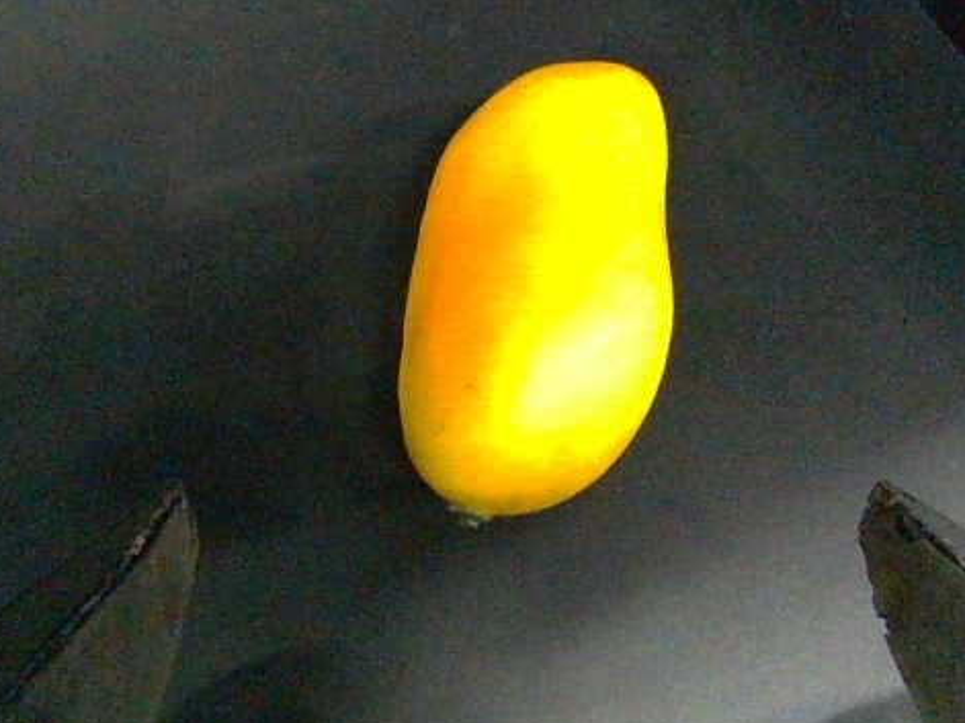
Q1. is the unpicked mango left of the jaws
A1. no

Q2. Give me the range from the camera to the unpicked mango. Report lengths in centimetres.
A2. 16.7

